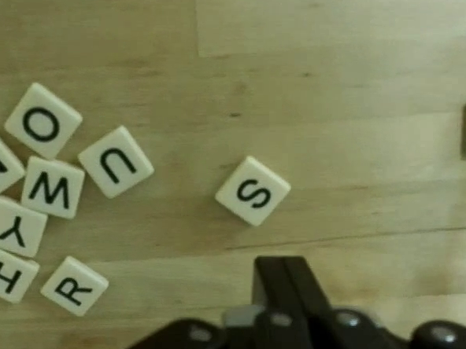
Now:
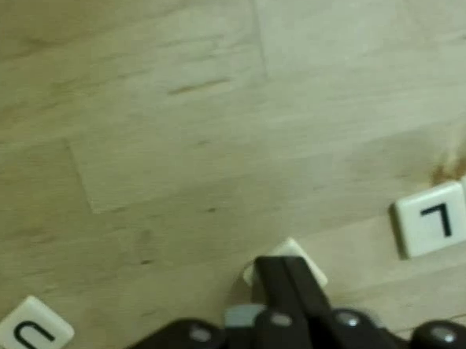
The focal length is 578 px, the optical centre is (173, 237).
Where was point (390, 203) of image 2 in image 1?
out of view
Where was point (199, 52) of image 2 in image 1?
out of view
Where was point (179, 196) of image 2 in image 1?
[280, 55]
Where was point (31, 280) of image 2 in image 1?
[127, 111]
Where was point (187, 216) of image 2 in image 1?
[282, 76]
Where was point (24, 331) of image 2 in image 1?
[109, 157]
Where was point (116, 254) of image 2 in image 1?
[208, 101]
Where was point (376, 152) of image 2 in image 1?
out of view
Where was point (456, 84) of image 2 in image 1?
out of view
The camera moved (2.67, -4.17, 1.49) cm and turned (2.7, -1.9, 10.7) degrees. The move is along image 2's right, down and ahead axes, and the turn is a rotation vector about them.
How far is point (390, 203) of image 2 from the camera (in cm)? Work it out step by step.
Match in image 1: out of view, so can't triangulate
Estimated depth ≈ 16.8 cm
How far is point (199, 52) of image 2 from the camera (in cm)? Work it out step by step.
Match in image 1: out of view, so can't triangulate
Estimated depth ≈ 14.8 cm
